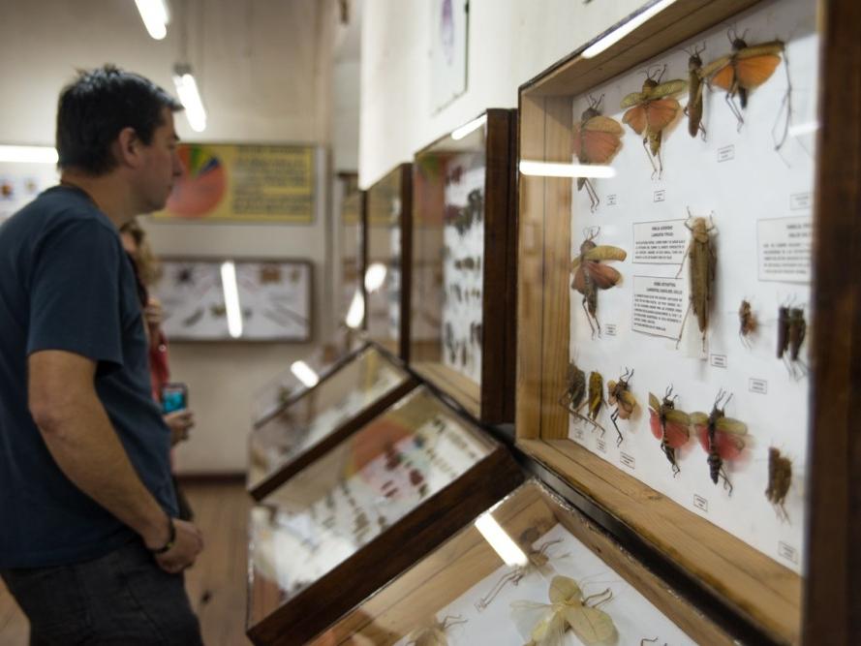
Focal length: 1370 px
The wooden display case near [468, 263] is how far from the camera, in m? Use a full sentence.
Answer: The wooden display case near [468, 263] is at a depth of 2.135 meters.
